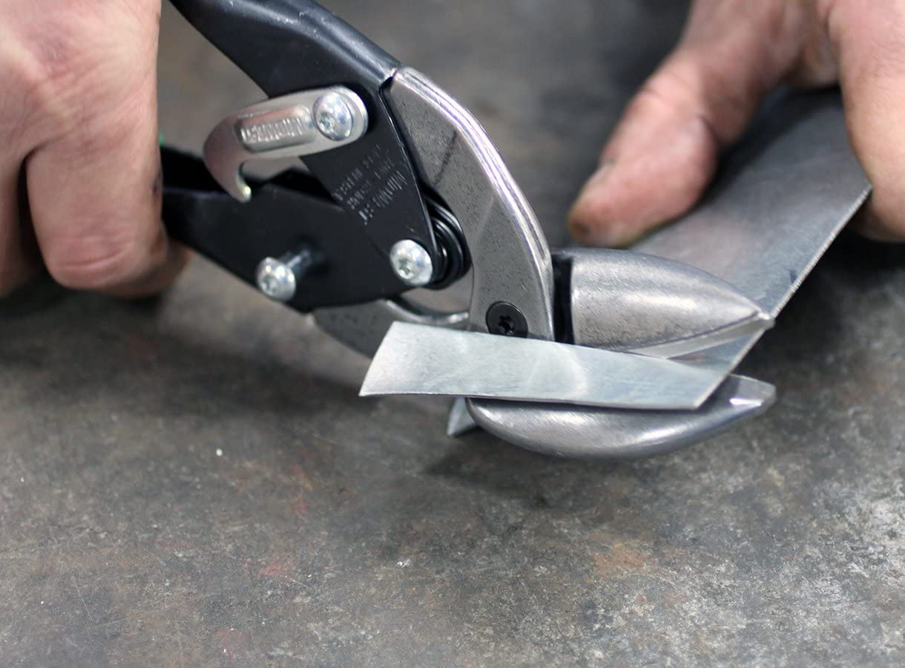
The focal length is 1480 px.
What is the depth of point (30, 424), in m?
0.32
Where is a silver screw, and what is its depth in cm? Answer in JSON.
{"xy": [283, 274], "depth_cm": 30.4}
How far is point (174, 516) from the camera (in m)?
0.29
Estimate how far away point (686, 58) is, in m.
0.37
